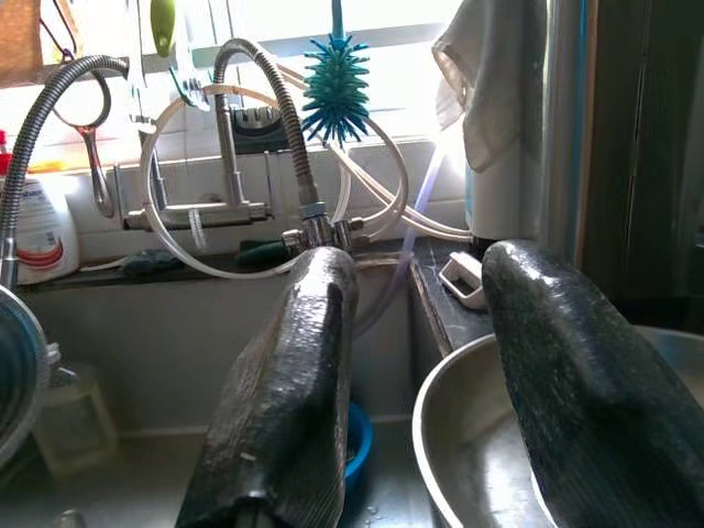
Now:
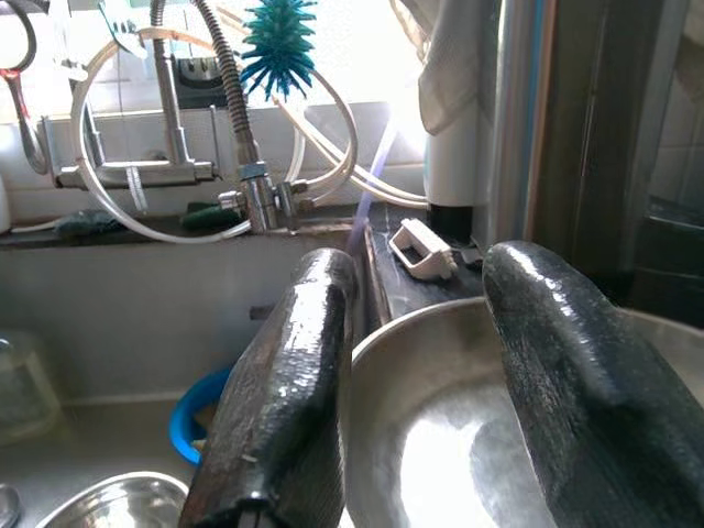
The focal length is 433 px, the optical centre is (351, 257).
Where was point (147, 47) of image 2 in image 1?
[210, 102]
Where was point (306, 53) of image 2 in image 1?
[361, 103]
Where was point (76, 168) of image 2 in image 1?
[142, 212]
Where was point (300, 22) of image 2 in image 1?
[355, 76]
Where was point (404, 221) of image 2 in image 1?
[452, 254]
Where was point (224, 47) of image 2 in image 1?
[287, 101]
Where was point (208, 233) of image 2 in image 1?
[261, 269]
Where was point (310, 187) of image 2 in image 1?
[366, 224]
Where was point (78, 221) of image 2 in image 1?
[141, 260]
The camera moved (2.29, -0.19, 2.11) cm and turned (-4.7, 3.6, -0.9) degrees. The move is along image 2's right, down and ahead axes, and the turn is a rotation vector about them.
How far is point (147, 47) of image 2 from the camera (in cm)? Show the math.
Same point in image 1: (210, 102)
Lens distortion: small
With the camera's turn undone = (210, 102) rotated by (4.7, -3.6, 0.9) degrees = (177, 54)
Parallax in x = 177 − 147 = 30 px
Pixels from centre = 177 − 351 = -174 px
Depth = (focal length × move right − pixels from centre × move ahead) ÷ parallax = (433 × 2.29 − (-174) × 2.11) ÷ 30 = (991.57 − (-367.14)) ÷ 30 = 1358.71 ÷ 30 = 45.3 cm
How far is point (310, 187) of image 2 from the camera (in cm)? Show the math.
Same point in image 1: (366, 224)
Lens distortion: small
With the camera's turn undone = (366, 224) rotated by (4.7, -3.6, 0.9) degrees = (340, 188)
Parallax in x = 340 − 310 = 30 px
Pixels from centre = 340 − 351 = -11 px
Depth = (focal length × move right − pixels from centre × move ahead) ÷ parallax = (433 × 2.29 − (-11) × 2.11) ÷ 30 = (991.57 − (-23.21)) ÷ 30 = 1014.78 ÷ 30 = 33.8 cm
